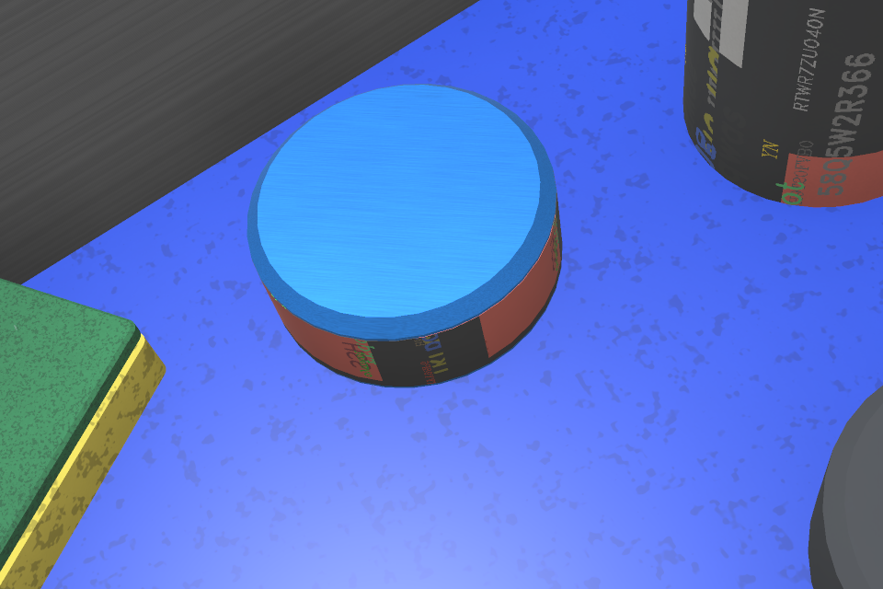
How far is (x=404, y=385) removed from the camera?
0.314m

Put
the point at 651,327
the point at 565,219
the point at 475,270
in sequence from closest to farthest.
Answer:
the point at 475,270 < the point at 651,327 < the point at 565,219

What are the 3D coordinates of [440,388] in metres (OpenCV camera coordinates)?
(0.000, 0.026, 0.318)

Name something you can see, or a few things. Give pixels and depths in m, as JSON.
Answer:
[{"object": "can", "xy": [408, 234], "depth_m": 0.304}]

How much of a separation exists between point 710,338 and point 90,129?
184 mm

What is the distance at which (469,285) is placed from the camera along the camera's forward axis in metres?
0.293

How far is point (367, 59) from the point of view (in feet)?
1.252

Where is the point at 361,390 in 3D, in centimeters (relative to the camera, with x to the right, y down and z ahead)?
(-2.2, 2.7, 32.2)

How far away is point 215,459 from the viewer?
31.7 cm

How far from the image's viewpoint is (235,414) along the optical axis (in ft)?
1.061

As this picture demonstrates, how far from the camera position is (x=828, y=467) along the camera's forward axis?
258 mm

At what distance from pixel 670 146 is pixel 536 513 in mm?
122

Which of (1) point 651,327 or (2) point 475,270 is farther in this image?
(1) point 651,327

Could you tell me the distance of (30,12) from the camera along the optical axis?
29.7cm

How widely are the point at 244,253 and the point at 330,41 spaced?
2.87 inches

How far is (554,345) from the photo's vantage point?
32.0cm

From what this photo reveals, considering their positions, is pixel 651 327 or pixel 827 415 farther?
pixel 651 327

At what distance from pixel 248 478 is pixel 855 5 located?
0.191 m
